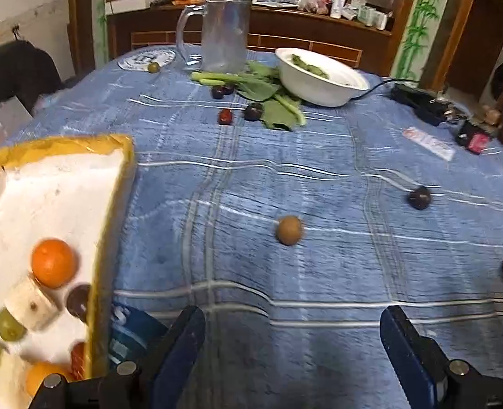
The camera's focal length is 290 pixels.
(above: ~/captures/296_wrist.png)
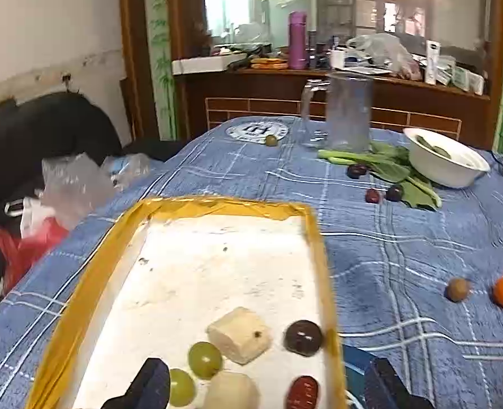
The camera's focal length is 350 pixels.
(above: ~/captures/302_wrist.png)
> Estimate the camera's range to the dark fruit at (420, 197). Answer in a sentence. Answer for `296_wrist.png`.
The distance from the camera to the dark fruit at (420, 197) is 251 millimetres.
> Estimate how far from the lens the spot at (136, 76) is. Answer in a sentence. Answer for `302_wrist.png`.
The distance from the camera to the spot at (136, 76) comes out to 1459 millimetres.
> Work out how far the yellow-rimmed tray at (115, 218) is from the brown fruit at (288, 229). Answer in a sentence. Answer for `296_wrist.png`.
The yellow-rimmed tray at (115, 218) and the brown fruit at (288, 229) are 129 millimetres apart.
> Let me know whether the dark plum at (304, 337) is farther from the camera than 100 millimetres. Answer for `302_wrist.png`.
Yes
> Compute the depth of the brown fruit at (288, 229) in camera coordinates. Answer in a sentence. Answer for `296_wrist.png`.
Relative to the camera, the brown fruit at (288, 229) sits at a depth of 207 millimetres.
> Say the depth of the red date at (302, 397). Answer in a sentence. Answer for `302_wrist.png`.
The depth at the red date at (302, 397) is 185 millimetres.
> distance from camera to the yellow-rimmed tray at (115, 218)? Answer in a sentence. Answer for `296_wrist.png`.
The camera sees the yellow-rimmed tray at (115, 218) at a depth of 191 millimetres.
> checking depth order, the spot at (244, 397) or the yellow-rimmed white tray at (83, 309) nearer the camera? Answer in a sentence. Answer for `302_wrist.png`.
From the camera's viewpoint, the closer of the spot at (244, 397) and the yellow-rimmed white tray at (83, 309) is the spot at (244, 397).
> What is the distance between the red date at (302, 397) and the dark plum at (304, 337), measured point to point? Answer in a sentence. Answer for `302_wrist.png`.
The direct distance between the red date at (302, 397) and the dark plum at (304, 337) works out to 47 millimetres.
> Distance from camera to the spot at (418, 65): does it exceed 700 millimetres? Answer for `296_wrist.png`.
Yes
